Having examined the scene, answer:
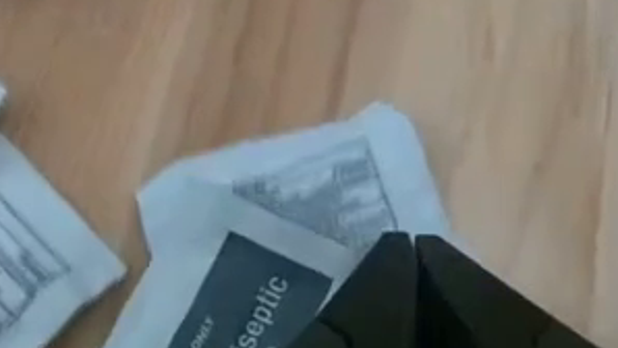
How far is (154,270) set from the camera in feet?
0.40

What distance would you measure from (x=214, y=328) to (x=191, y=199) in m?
0.02

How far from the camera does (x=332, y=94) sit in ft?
0.44

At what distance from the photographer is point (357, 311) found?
0.250 feet

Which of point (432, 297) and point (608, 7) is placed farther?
point (608, 7)

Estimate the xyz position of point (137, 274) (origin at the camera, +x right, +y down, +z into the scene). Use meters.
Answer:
(-0.031, 0.018, 0.125)

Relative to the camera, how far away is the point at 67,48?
5.34 inches

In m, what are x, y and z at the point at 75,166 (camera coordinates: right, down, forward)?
(-0.044, -0.002, 0.130)

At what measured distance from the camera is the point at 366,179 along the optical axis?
0.13 meters

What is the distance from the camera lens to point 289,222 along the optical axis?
0.12 m

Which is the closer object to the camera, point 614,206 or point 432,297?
point 432,297

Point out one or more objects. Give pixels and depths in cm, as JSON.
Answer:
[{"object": "antiseptic packet", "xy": [229, 330], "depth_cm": 11.8}]

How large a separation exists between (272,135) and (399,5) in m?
0.04

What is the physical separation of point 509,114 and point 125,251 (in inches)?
3.08

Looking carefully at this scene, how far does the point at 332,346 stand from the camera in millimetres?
68

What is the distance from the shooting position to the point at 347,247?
12.3cm
